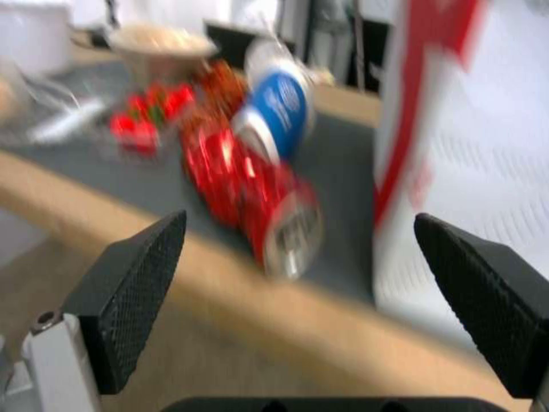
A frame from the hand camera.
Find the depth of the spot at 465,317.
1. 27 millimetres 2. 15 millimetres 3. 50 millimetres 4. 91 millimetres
4. 91 millimetres
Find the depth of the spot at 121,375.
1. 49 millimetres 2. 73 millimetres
2. 73 millimetres
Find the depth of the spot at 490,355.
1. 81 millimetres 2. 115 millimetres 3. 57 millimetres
1. 81 millimetres
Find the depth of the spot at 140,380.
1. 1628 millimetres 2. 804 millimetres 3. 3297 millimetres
2. 804 millimetres
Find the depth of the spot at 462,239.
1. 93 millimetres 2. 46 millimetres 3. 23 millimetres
1. 93 millimetres
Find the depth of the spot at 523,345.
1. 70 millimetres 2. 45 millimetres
1. 70 millimetres
